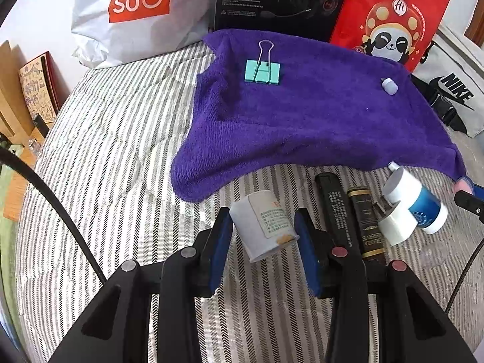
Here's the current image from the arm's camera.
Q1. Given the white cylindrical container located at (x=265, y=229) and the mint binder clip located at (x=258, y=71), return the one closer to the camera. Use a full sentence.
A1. Comparing how far the white cylindrical container located at (x=265, y=229) and the mint binder clip located at (x=258, y=71) are from the camera, the nearer is the white cylindrical container.

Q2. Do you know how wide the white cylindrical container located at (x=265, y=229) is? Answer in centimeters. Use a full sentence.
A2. Measured across, the white cylindrical container located at (x=265, y=229) comes to 2.7 centimeters.

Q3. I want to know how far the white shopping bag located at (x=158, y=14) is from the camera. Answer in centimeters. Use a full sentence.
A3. Seen from the camera, the white shopping bag located at (x=158, y=14) lies at a depth of 18.6 centimeters.

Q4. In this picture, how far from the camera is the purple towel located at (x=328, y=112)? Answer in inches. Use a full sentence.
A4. The distance from the camera to the purple towel located at (x=328, y=112) is 8.9 inches.

